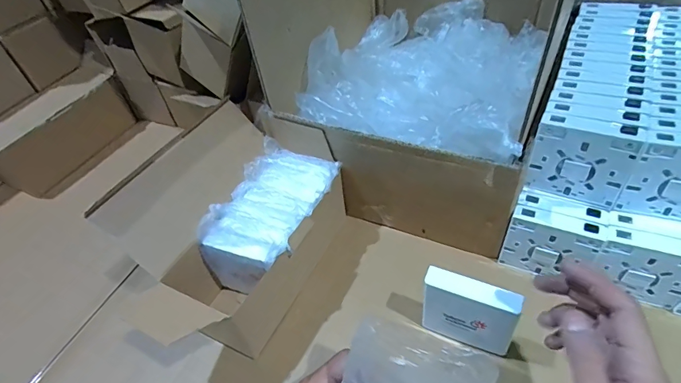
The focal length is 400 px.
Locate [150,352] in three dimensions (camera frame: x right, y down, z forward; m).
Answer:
(-0.214, 0.181, 0.450)

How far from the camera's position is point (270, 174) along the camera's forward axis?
48.0 centimetres

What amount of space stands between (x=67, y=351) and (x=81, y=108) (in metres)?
0.413

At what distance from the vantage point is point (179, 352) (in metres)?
0.436

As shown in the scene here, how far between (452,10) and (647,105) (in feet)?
0.999

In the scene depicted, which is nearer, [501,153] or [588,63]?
[501,153]

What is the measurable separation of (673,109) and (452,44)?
25.4 centimetres

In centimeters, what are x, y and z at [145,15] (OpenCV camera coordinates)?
(-27.9, -25.2, 57.4)

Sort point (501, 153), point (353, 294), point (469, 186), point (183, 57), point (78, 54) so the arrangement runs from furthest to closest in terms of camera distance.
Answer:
point (78, 54)
point (183, 57)
point (353, 294)
point (469, 186)
point (501, 153)

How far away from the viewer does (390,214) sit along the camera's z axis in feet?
1.673

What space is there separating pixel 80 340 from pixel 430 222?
1.425ft

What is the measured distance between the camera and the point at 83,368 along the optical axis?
0.445 meters

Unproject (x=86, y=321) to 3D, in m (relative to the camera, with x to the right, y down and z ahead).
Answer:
(-0.302, 0.155, 0.476)

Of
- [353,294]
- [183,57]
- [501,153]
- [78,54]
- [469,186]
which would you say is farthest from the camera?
[78,54]

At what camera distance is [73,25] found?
2.353ft

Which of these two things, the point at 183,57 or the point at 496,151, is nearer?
the point at 496,151

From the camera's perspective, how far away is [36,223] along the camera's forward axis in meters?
0.619

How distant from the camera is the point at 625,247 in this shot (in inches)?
15.19

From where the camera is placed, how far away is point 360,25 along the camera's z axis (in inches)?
24.32

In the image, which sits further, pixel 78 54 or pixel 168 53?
pixel 78 54

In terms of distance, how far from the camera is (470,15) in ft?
1.854

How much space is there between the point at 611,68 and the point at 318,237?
1.242 ft

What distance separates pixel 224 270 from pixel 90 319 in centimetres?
18.6
